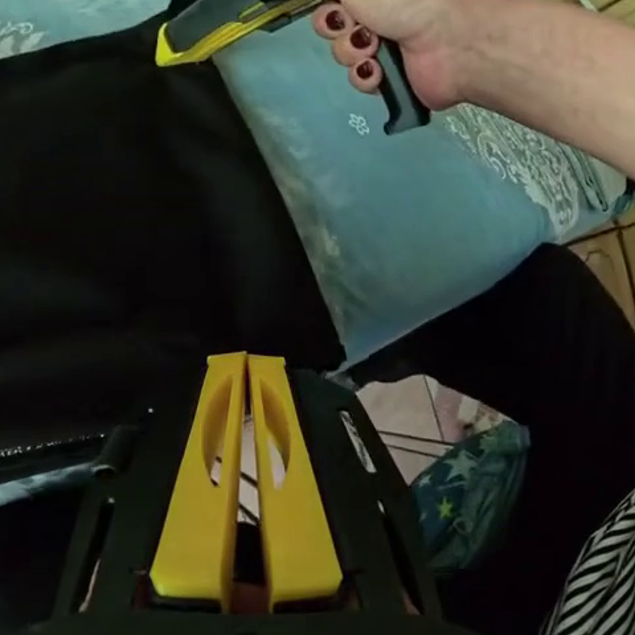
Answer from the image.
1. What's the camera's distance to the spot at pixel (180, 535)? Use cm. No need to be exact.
The camera is 6 cm from the spot at pixel (180, 535).
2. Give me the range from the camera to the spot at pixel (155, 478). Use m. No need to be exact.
Close to 0.07 m.
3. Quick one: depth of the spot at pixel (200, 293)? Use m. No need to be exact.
The camera is 0.20 m from the spot at pixel (200, 293).
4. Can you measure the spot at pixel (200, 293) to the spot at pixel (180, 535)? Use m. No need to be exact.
That's roughly 0.16 m.
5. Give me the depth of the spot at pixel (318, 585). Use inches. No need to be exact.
About 2 in.
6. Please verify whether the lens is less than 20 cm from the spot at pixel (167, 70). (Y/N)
N
